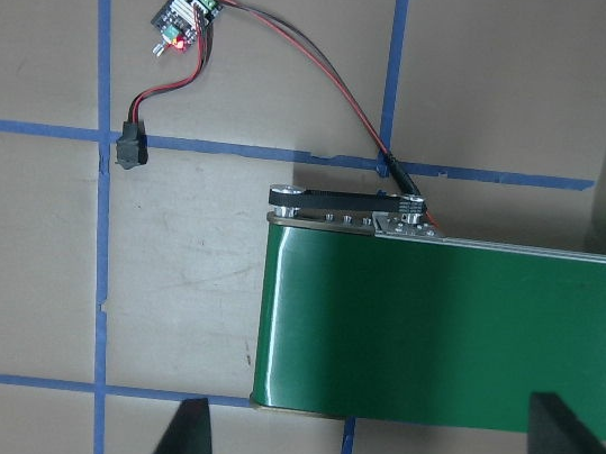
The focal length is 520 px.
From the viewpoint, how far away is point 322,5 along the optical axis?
1.374 feet

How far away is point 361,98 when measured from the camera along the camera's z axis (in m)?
0.435

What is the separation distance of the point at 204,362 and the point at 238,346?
1.45 inches

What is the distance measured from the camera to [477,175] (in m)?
0.446

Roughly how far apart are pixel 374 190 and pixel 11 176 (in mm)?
315

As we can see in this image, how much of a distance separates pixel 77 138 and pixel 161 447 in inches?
15.27

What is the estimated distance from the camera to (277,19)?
1.381 feet

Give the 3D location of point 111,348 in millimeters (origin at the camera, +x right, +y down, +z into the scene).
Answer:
(-178, 114, 496)

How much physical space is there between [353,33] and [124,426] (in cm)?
42.1

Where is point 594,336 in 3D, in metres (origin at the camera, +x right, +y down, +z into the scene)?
(0.227, 0.086, 0.399)

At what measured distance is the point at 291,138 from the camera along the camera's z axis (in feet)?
1.459

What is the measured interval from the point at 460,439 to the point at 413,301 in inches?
7.79

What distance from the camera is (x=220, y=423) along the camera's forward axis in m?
0.509

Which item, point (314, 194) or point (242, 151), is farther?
point (242, 151)

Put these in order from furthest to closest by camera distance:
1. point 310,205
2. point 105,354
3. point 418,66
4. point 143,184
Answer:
point 105,354 > point 143,184 > point 418,66 > point 310,205

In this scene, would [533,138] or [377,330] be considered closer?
[377,330]

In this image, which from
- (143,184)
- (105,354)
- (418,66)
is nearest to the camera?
(418,66)

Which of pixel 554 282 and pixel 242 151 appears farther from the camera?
pixel 242 151

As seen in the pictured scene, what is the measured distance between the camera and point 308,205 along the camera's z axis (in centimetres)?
38.7

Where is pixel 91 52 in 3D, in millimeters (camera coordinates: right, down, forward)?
(-174, -144, 434)

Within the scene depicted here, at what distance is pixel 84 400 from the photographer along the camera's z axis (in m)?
0.508

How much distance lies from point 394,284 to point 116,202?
0.251 m

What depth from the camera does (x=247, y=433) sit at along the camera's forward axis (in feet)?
1.676
